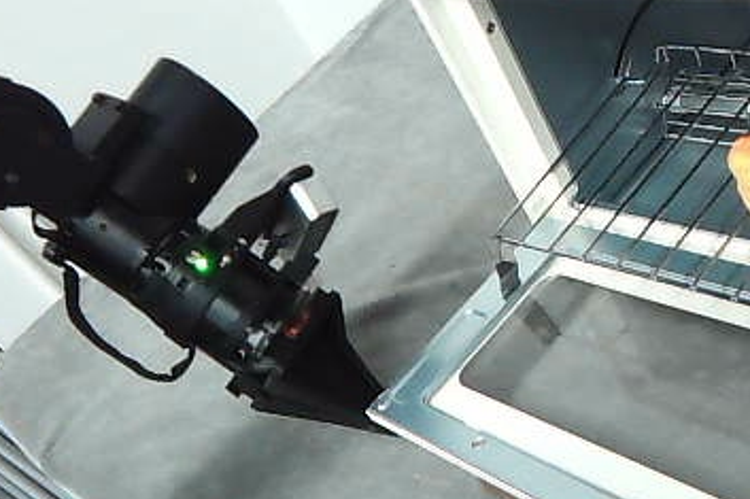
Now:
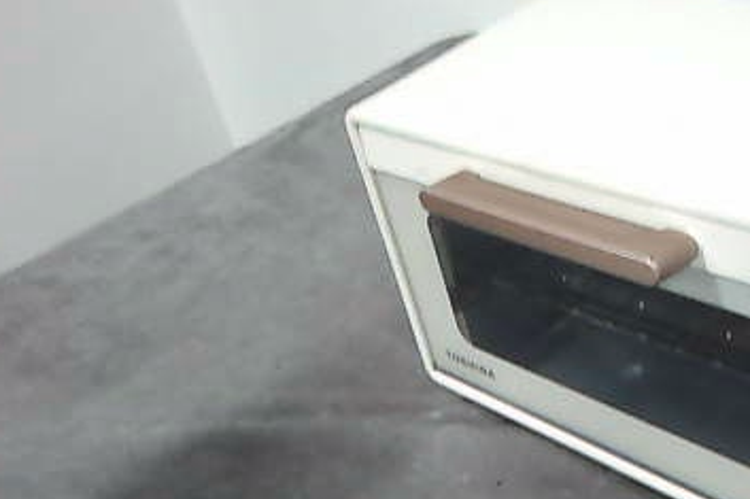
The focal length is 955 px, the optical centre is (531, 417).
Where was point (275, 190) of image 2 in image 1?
[358, 93]
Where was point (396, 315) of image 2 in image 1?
[496, 190]
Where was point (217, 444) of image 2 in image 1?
hidden
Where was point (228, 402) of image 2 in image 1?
[353, 308]
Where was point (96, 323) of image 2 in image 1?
hidden
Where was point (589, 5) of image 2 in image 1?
out of view
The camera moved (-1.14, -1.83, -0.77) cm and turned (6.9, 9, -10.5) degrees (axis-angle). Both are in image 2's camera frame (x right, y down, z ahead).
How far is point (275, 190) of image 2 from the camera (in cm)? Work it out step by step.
Match in image 1: (358, 93)
Lens distortion: small
Corrected for the turn = (358, 93) rotated by (-6.9, -9, 10.5) degrees = (260, 168)
Disparity in y = 168 - 190 = -22 px
Pixels from centre = 168 - 417 = -249 px
Depth = (focal length * move down - pixels from centre * move ahead) / disparity = (955 * (-1.83) - (-249) * (-0.77)) / (-22) = (-1747.65 - 191.73) / (-22) = -1939.38 / (-22) = 88.2 cm
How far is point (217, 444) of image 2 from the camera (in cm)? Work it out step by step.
Match in image 1: hidden, so can't triangulate
Estimated depth ~ 63.2 cm
